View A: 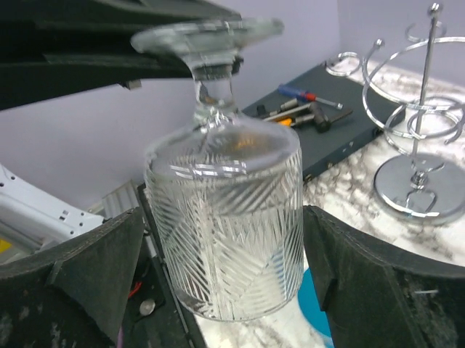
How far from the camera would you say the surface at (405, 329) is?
Around 6.2 cm.

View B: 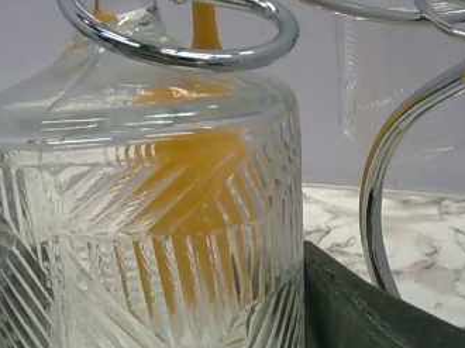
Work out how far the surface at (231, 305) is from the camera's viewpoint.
About 9.4 cm from the camera.

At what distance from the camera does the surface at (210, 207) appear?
Depth: 8.9 cm.

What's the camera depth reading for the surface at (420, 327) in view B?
Its depth is about 8.9 cm.

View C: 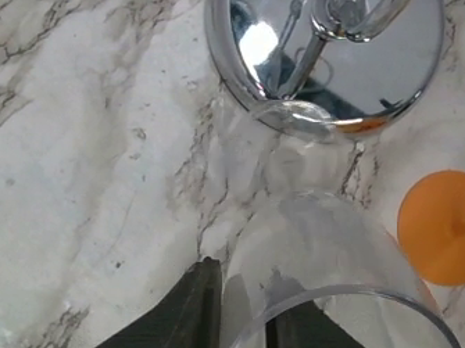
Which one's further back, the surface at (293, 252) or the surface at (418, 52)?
The surface at (418, 52), I'd say.

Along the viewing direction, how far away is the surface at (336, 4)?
I'd say 31.0 cm.

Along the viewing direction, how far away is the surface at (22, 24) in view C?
It's roughly 31.3 cm from the lens.

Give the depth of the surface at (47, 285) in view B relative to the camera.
Estimated at 8.8 cm.

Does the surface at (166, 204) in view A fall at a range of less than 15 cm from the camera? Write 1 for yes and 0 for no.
1

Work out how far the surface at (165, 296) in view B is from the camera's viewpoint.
8.9 cm.

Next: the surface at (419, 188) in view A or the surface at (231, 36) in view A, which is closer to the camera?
Going with the surface at (231, 36) in view A.

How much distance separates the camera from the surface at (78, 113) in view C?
About 31.4 cm from the camera.

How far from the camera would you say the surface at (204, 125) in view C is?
Maybe 32.4 cm.

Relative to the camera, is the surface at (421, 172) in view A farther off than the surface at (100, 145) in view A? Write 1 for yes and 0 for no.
0

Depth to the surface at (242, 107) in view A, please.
Somewhere near 81.8 cm.

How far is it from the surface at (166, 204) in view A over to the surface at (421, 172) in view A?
Around 49.8 cm.

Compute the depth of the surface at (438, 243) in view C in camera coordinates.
It's about 33.7 cm away.

